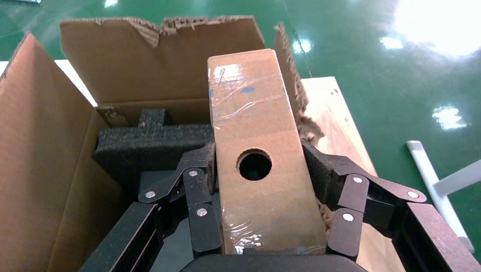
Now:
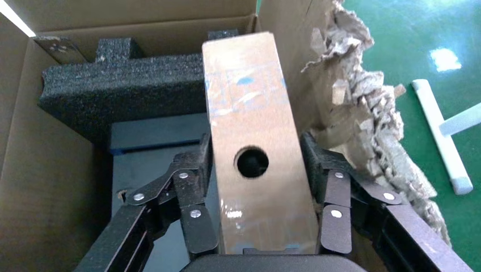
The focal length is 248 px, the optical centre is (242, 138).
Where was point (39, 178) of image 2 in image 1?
[85, 214]
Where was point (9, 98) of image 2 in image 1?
[77, 152]
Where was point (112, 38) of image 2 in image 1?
[151, 108]
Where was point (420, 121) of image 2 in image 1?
[416, 179]
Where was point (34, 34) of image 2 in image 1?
[97, 105]
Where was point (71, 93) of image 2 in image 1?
[118, 149]
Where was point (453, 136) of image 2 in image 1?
[449, 196]
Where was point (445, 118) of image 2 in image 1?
[440, 178]
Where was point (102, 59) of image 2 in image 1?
[143, 124]
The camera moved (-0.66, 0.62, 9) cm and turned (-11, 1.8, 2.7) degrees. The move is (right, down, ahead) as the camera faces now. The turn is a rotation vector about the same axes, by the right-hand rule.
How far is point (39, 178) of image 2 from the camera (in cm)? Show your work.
Match in image 1: (85, 214)
Lens distortion: small
Without the rotation = (85, 214) rotated by (11, -1.8, -2.7) degrees = (83, 172)
Parallax in x = 83 - 39 = 44 px
Pixels from centre = 83 - 242 = -159 px
Depth = (focal length * move right - pixels from centre * move ahead) / parallax = (248 * (-0.66) - (-159) * 9) / 44 = (-163.68 - (-1431)) / 44 = 1267.32 / 44 = 28.8 cm
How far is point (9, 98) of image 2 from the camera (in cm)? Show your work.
Match in image 1: (77, 152)
Lens distortion: small
Without the rotation = (77, 152) rotated by (11, -1.8, -2.7) degrees = (64, 112)
Parallax in x = 64 - 9 = 55 px
Pixels from centre = 64 - 242 = -178 px
Depth = (focal length * move right - pixels from centre * move ahead) / parallax = (248 * (-0.66) - (-178) * 9) / 55 = (-163.68 - (-1602)) / 55 = 1438.32 / 55 = 26.2 cm
